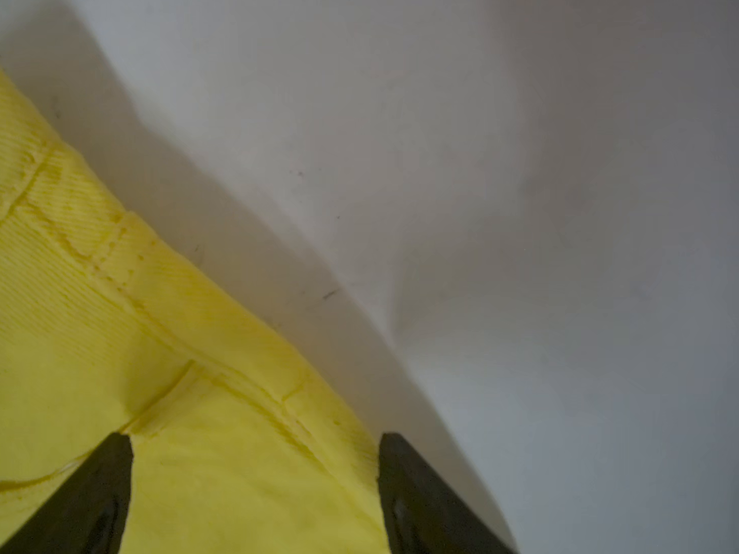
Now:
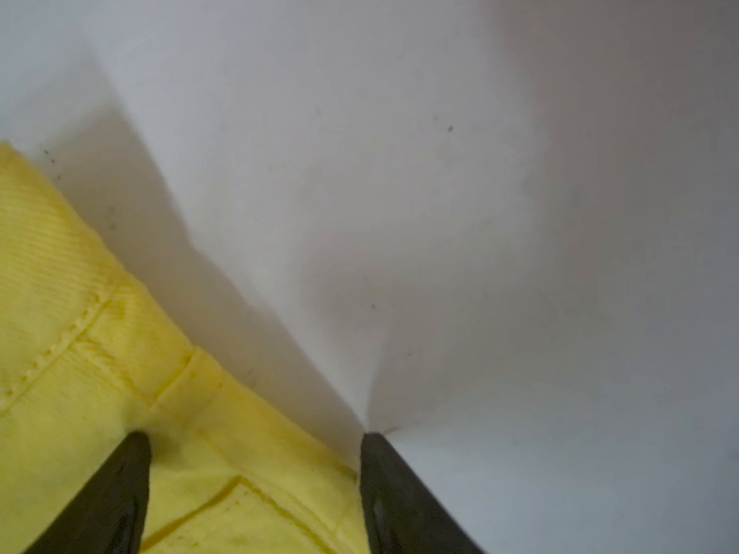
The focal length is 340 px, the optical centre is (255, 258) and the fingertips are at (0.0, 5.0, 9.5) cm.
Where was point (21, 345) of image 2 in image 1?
out of view
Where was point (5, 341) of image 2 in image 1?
out of view
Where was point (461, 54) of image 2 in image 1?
out of view
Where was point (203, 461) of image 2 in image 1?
[147, 332]
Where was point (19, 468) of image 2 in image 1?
out of view
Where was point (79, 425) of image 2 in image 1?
[23, 292]
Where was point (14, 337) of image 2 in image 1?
out of view
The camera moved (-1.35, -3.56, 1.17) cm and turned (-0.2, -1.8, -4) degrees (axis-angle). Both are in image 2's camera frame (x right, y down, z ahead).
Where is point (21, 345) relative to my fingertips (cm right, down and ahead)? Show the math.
In image 1: out of view, so can't triangulate
Depth: about 7.6 cm
Right of the camera: about -5.3 cm
Down from the camera: about 1.8 cm
Offset = (right, down, depth) - fingertips = (-5.3, 1.8, 7.6) - (0.0, 5.0, 9.5) = (-5.3, -3.2, -1.9) cm
Would closing now pinch that exact spot? no
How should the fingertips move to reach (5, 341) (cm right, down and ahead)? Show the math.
In image 1: out of view, so can't triangulate
Depth: about 7.6 cm
Right of the camera: about -5.6 cm
Down from the camera: about 1.7 cm
Offset = (right, down, depth) - fingertips = (-5.6, 1.7, 7.6) - (0.0, 5.0, 9.5) = (-5.6, -3.3, -1.9) cm
Would closing now pinch that exact spot? no
